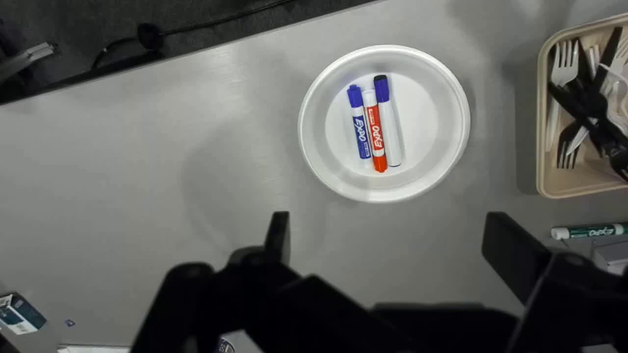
Does the plate surpass 10 centimeters in width? Format: JSON

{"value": true}

Which has more distance from the camera: the table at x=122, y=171 or the plate? Format: JSON

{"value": "table"}

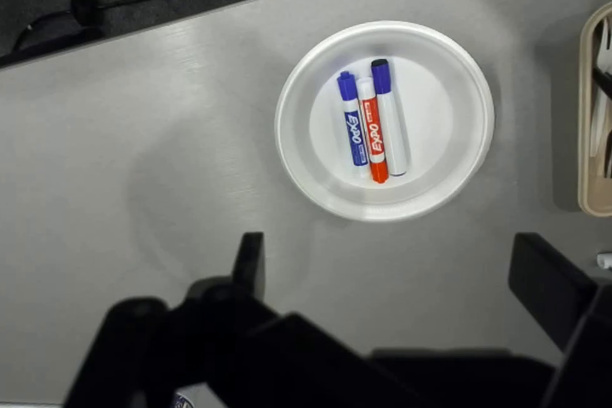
Does the white plate surpass 10 centimeters in width? Format: JSON

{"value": true}

Which has more distance from the camera: the grey-white table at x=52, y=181 or the dark blue cap? Format: JSON

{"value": "grey-white table"}

